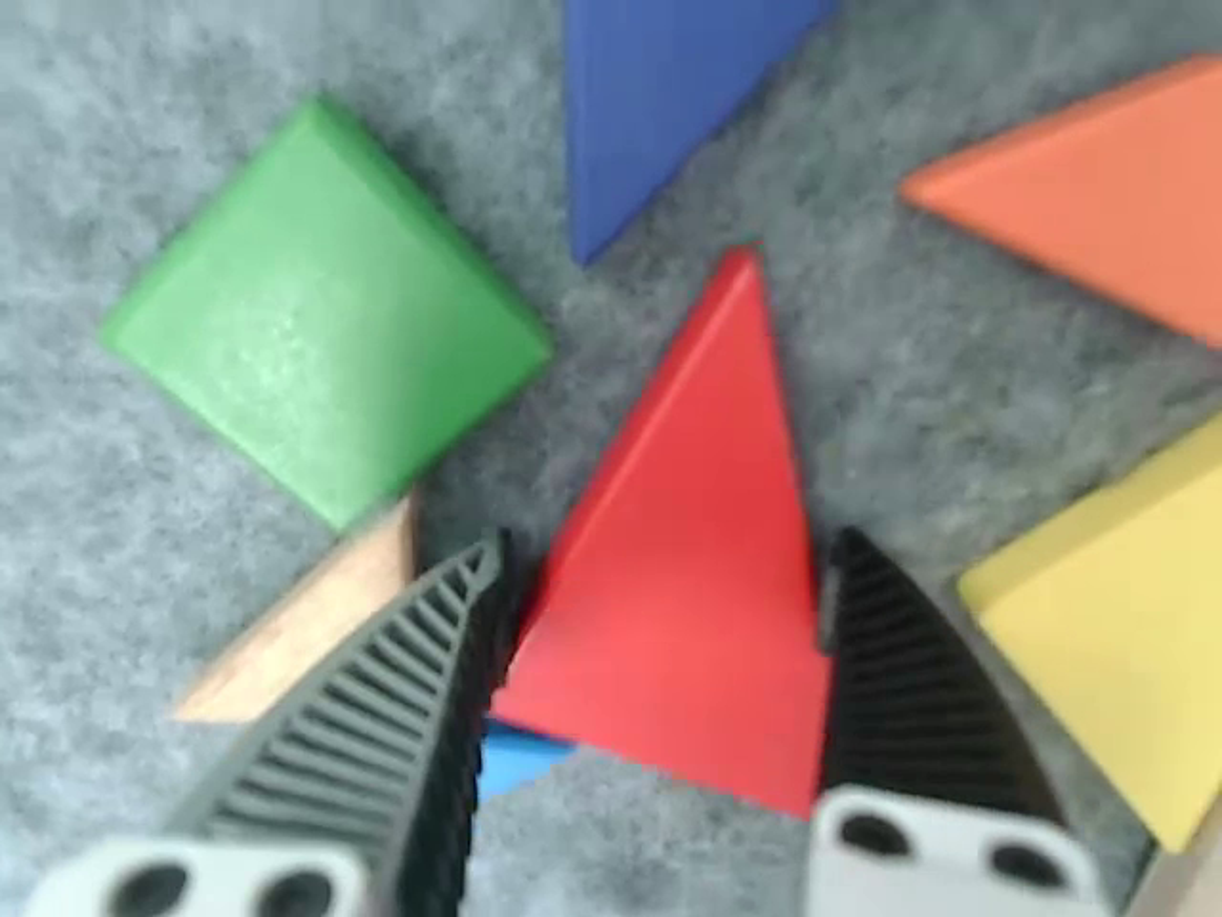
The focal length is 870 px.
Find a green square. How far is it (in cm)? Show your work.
Position in the image: (325, 337)
Edge pixels: (205, 209), (444, 448)
Size in the image = sqrt((444 - 205)^2 + (448 - 209)^2) = 338 px
Physical size ≈ 3.4 cm
Distance = focal length * physical size / size in the image = 870 * 3.4 / 338 = 8.8 cm
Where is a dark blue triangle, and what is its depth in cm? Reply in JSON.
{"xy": [661, 98], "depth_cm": 8.2}
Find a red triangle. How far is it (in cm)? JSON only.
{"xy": [680, 572], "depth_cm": 10.9}
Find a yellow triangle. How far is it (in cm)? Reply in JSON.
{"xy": [1127, 610], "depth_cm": 11.7}
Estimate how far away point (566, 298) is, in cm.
10.1
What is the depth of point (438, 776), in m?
0.085
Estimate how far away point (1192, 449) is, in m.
0.108
